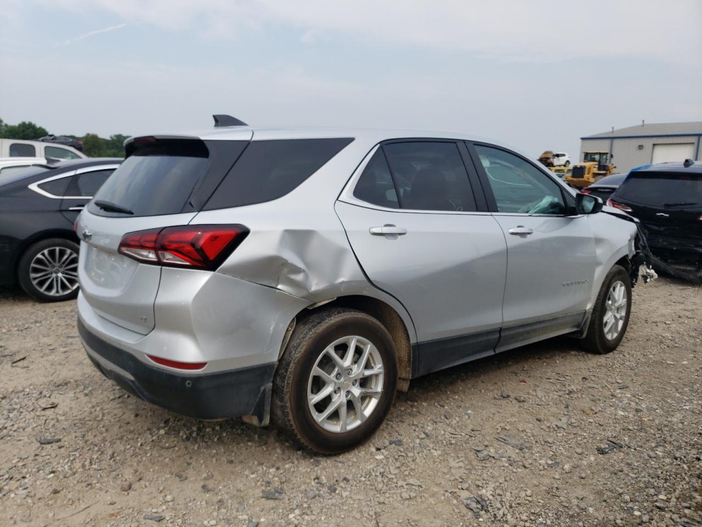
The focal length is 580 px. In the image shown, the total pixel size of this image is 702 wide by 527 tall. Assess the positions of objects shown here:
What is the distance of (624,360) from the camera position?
473cm

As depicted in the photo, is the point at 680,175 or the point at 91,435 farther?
the point at 680,175

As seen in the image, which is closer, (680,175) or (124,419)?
(124,419)

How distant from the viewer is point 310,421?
2906 millimetres

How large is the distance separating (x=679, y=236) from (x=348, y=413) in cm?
625

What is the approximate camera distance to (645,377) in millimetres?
4352

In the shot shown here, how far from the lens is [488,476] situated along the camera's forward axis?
297cm

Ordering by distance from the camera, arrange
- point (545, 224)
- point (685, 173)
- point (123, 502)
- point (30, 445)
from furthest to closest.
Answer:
point (685, 173) > point (545, 224) > point (30, 445) > point (123, 502)

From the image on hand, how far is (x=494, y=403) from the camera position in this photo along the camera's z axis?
386 centimetres

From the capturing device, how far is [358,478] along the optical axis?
2938 mm

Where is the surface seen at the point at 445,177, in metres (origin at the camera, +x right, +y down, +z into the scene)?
(0.59, -0.54, 3.61)

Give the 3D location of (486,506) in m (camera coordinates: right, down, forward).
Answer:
(0.64, 1.15, 2.72)

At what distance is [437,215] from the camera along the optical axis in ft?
11.2

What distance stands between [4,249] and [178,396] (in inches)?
173

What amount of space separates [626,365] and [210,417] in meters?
3.46

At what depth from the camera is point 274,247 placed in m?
2.68

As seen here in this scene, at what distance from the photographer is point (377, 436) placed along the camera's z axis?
3.36 m

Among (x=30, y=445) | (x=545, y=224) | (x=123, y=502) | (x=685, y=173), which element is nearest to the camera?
(x=123, y=502)

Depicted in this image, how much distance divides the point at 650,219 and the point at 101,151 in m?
30.1

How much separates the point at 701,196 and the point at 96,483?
7.60m

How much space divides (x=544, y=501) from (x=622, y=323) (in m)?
2.67

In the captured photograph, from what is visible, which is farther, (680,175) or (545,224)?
(680,175)

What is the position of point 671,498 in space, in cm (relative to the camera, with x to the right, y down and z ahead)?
(155, 113, 278)
